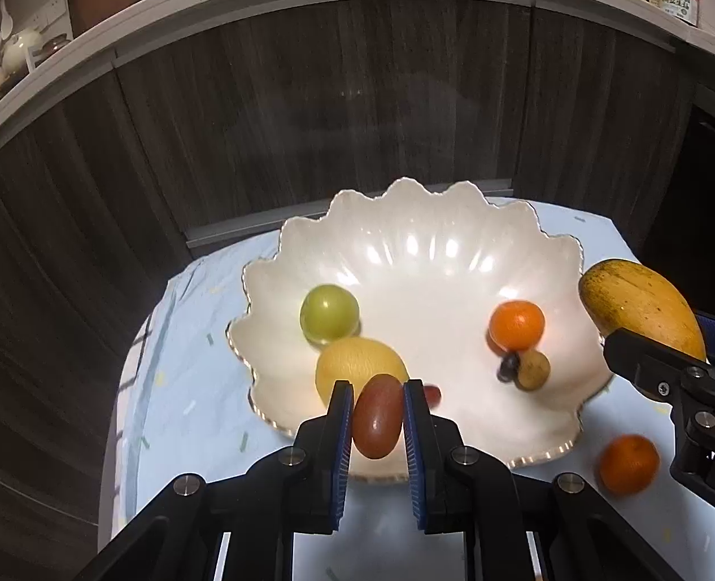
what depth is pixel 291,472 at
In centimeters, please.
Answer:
Approximately 6.8cm.
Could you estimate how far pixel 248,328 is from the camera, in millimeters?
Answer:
Somewhere near 245mm.
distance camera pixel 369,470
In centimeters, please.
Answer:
It's about 16.6cm away.
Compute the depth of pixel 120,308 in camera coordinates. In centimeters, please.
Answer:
About 64.2cm.
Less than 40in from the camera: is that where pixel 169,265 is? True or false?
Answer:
true
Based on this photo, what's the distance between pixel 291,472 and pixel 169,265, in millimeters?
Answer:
I'd say 627mm.
